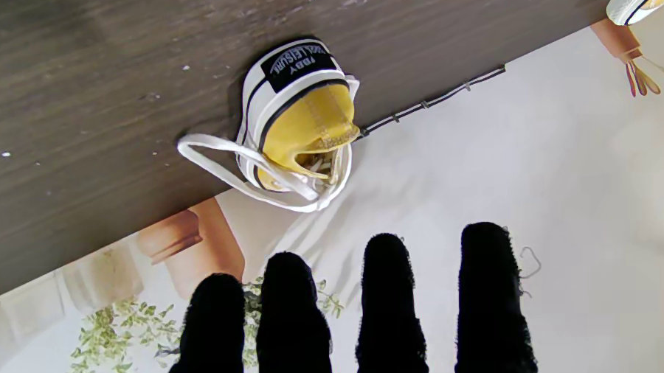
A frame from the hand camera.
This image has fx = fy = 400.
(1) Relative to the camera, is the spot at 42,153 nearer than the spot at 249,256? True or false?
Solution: true
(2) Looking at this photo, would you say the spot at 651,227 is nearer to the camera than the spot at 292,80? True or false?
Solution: false
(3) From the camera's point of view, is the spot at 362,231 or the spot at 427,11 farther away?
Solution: the spot at 362,231
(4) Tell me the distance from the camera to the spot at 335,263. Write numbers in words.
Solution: fifty-one centimetres
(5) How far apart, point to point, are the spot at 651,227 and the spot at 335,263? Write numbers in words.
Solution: forty-two centimetres
